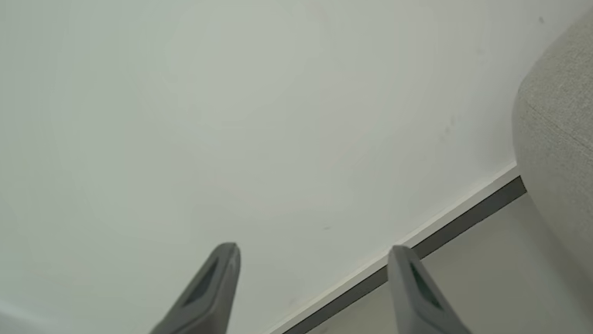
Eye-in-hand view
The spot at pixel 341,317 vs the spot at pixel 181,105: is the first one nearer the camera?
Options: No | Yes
No
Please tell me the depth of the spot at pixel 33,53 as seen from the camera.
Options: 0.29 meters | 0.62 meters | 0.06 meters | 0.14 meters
0.62 meters
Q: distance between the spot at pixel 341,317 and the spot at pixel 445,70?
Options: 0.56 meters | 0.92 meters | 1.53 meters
0.56 meters
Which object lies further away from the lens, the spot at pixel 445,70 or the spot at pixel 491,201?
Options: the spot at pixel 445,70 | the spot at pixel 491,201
the spot at pixel 491,201
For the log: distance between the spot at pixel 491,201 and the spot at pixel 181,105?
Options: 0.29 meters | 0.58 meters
0.58 meters
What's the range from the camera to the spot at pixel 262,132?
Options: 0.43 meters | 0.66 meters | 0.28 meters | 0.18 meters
0.66 meters
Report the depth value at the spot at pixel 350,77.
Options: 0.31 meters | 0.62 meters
0.62 meters
